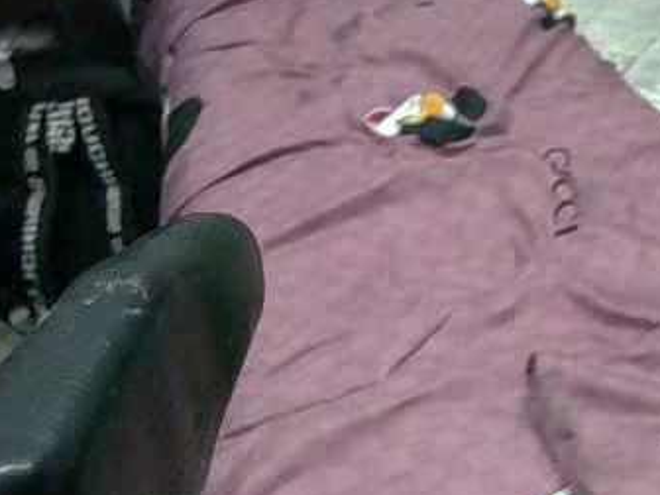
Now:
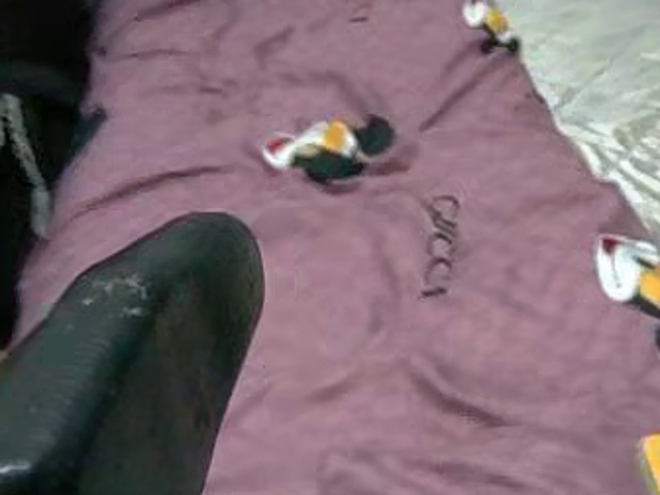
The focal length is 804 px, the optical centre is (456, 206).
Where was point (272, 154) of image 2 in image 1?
[377, 125]
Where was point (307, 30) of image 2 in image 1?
[375, 16]
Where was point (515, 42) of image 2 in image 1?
[571, 17]
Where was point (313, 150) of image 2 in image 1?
[417, 118]
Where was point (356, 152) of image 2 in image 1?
[457, 118]
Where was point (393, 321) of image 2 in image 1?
[539, 255]
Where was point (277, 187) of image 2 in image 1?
[391, 154]
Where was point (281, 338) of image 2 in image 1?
[439, 278]
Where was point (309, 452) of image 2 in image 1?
[498, 365]
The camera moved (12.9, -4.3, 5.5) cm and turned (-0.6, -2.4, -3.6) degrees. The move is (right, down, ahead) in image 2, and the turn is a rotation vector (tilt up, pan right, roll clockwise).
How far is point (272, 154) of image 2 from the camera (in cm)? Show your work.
Same point in image 1: (377, 125)
Lens distortion: small
With the camera's turn undone = (377, 125) rotated by (0.6, 2.4, 3.6) degrees = (416, 113)
Parallax in x = 416 - 272 = 144 px
Pixels from centre = 416 - 456 = -40 px
Depth = (focal length * move right - pixels from centre * move ahead) / parallax = (804 * 12.9 - (-40) * 5.5) / 144 = (10371.6 - (-220)) / 144 = 10591.6 / 144 = 73.6 cm
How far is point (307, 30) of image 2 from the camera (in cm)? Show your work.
Same point in image 1: (375, 16)
Lens distortion: small
With the camera's turn undone = (375, 16) rotated by (0.6, 2.4, 3.6) degrees = (421, 4)
Parallax in x = 421 - 307 = 114 px
Pixels from centre = 421 - 456 = -35 px
Depth = (focal length * move right - pixels from centre * move ahead) / parallax = (804 * 12.9 - (-35) * 5.5) / 114 = (10371.6 - (-192.5)) / 114 = 10564.1 / 114 = 92.7 cm
